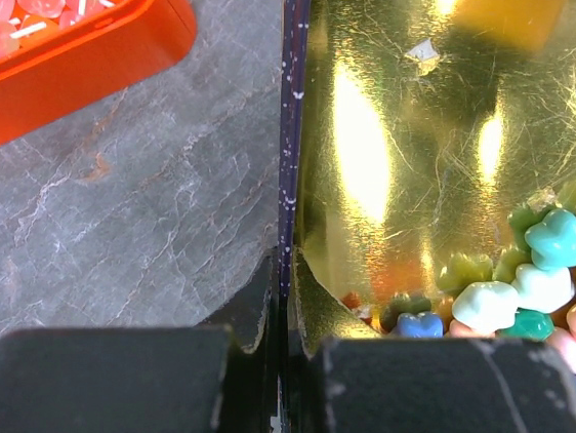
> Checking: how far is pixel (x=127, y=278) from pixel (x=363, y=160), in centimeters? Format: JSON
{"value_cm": 13.9}
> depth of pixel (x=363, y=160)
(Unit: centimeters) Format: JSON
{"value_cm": 16.7}
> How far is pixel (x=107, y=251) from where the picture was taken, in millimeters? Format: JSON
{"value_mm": 217}
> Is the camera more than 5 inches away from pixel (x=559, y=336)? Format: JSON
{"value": true}
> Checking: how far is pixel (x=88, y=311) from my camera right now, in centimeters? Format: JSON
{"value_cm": 21.8}
